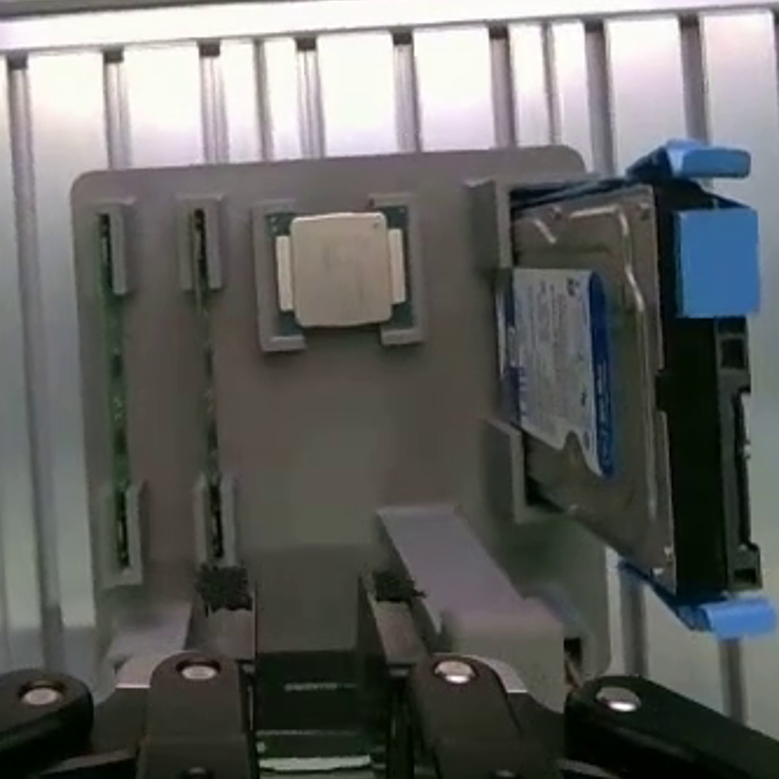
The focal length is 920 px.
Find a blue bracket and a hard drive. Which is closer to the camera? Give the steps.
Blue bracket: pixel (735, 616), depth ≈ 21.2 cm
Hard drive: pixel (630, 291), depth ≈ 23.6 cm
Comparison: 21.2 < 23.6
Closer to the camera: blue bracket
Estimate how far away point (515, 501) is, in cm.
33.2
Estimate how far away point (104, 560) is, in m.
0.347
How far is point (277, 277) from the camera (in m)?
0.360
